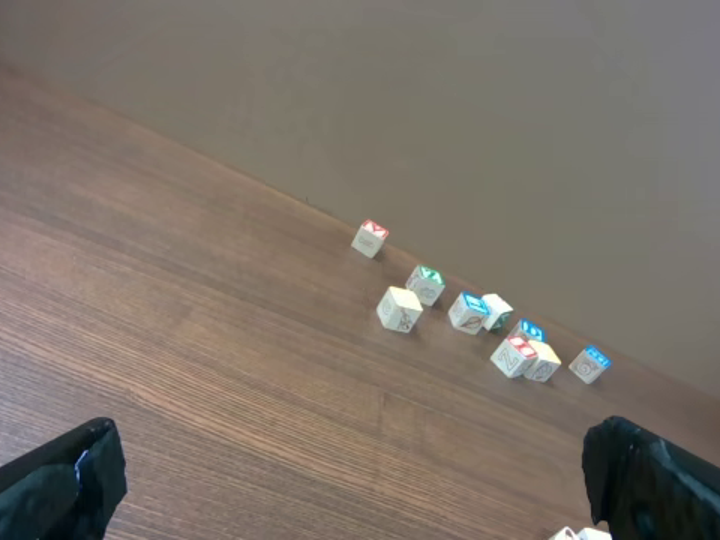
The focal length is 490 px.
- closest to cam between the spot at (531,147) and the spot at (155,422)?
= spot at (155,422)
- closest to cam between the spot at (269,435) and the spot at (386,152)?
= spot at (269,435)
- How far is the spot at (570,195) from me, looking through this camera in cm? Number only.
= 59.4
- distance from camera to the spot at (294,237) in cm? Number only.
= 53.2
